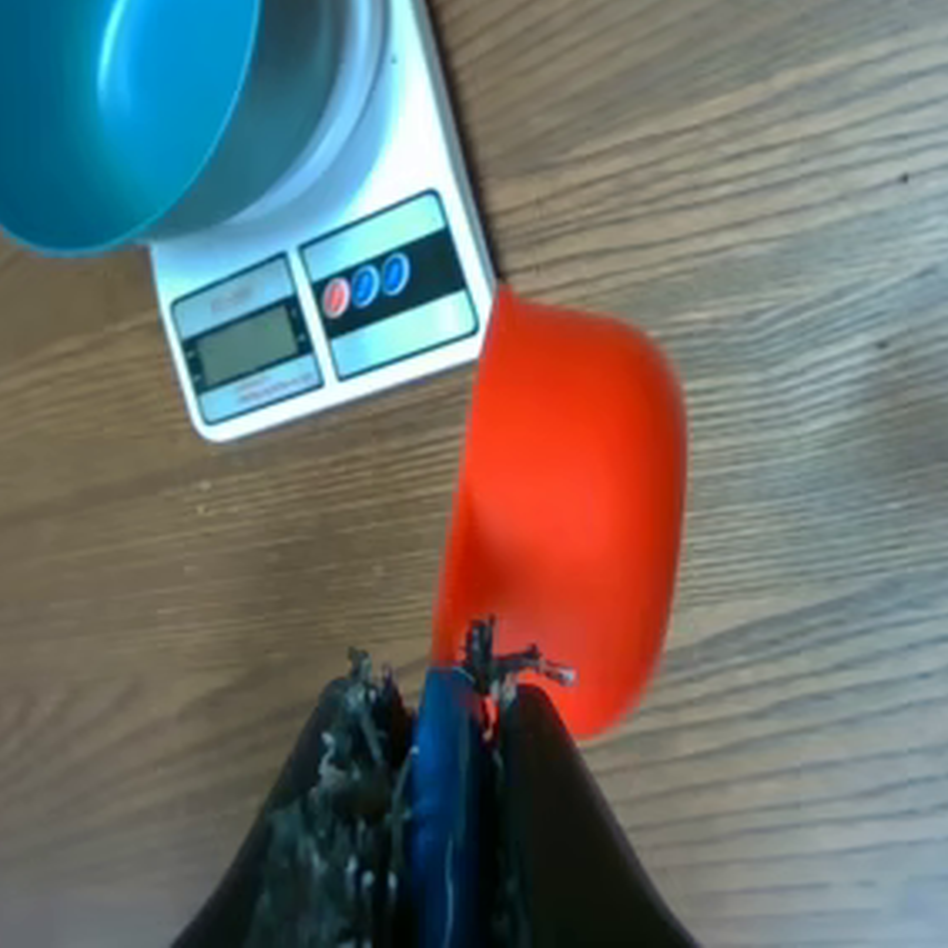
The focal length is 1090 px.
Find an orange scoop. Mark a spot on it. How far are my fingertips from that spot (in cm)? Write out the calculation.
Where the fingertips would meet: pixel (467, 738), depth ≈ 9.5 cm
Orange scoop: pixel (571, 484), depth ≈ 13.4 cm
Ahead = object depth − fingertip depth = 13.4 − 9.5 = 3.9 cm
Right of the fingertips ≈ 1.3 cm
Down from the fingertips ≈ -1.7 cm
Straight-line distance = √(ahead² + right² + down²) = √(3.9² + 1.3² + (-1.7)²) = 4.4 cm
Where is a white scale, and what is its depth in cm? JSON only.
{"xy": [326, 296], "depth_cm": 42.1}
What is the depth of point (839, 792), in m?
0.34
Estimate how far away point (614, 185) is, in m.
0.38
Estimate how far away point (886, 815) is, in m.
0.33
